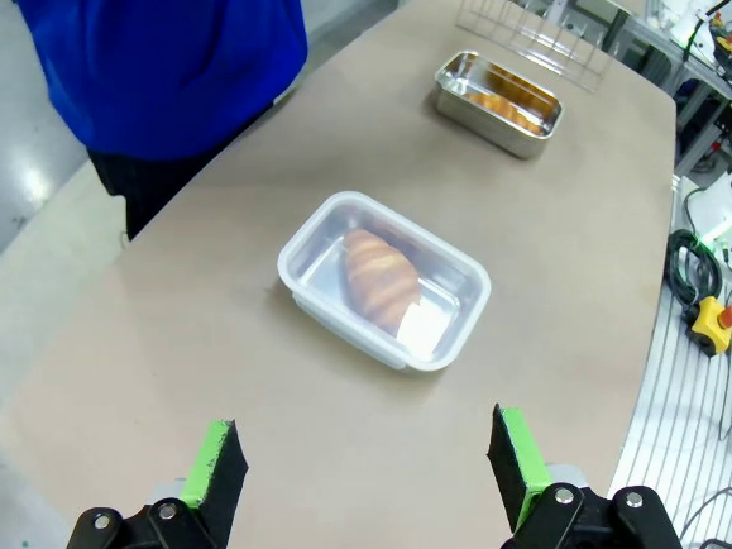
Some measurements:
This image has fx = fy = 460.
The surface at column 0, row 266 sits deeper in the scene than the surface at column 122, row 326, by 94.0 centimeters.
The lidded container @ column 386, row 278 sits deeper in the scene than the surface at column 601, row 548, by 36.9 centimeters.
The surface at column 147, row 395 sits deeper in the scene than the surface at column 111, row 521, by 31.8 centimeters.
